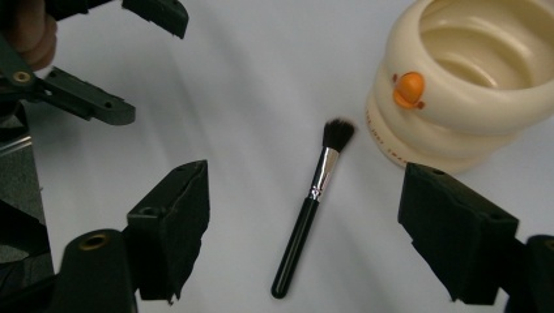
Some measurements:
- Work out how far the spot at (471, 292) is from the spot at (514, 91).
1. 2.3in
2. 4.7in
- 2
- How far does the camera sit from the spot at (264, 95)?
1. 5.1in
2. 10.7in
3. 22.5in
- 2
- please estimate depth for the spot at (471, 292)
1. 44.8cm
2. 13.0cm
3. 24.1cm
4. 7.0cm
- 4
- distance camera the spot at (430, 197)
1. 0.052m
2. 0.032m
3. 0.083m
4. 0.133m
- 3
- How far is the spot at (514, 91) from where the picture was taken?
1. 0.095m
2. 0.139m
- 2
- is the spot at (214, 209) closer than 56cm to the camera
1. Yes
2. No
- 1
